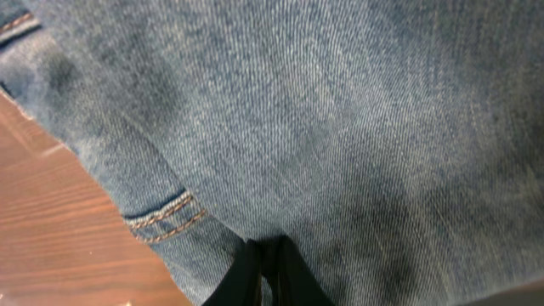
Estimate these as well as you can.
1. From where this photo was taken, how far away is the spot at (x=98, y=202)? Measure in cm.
22.3 cm
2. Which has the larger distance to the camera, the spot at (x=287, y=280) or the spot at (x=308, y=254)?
the spot at (x=308, y=254)
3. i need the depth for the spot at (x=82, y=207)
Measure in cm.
22.6 cm
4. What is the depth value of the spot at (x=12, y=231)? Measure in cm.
24.4 cm
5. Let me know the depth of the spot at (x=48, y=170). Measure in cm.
21.7 cm
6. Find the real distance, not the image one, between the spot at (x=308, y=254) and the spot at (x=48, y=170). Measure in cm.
22.8 cm
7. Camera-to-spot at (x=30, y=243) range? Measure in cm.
24.7 cm
